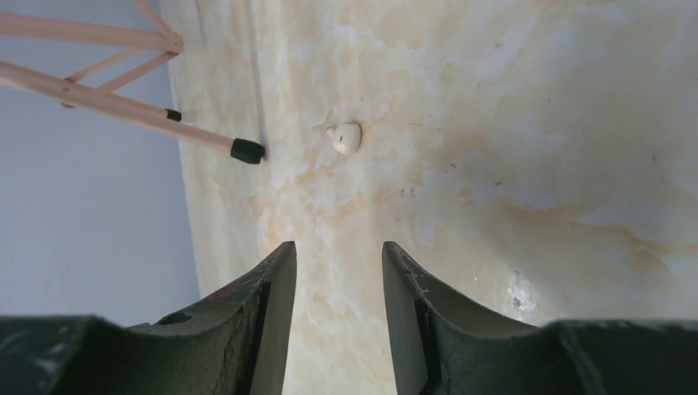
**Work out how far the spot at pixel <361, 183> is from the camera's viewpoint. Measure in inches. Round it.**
8 in

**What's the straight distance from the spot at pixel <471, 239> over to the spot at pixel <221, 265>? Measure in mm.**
413 mm

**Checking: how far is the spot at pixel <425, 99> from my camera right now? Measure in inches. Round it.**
6 in

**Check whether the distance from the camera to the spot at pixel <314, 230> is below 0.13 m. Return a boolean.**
false

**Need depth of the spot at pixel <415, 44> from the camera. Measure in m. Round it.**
0.16 m

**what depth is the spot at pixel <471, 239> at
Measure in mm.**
152 mm

